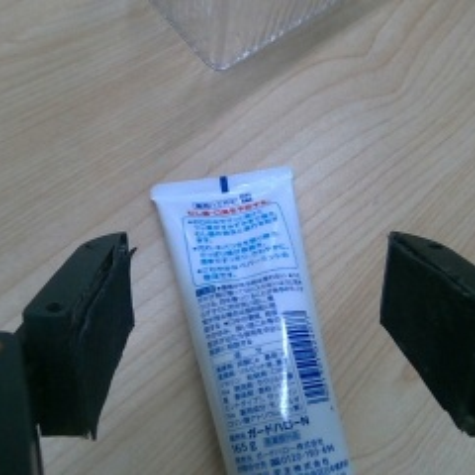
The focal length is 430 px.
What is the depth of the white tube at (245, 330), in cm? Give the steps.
Real size ~ 4.4 cm
Opposite edges: (195, 341), (313, 317)
Apparent size = sqrt((313 - 195)**2 + (341 - 317)**2) = 120 px
Distance = focal length * real size / apparent size = 430 * 4.4 / 120 = 15.8 cm
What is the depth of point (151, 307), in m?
0.175
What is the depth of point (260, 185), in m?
0.185
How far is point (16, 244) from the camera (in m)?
0.179
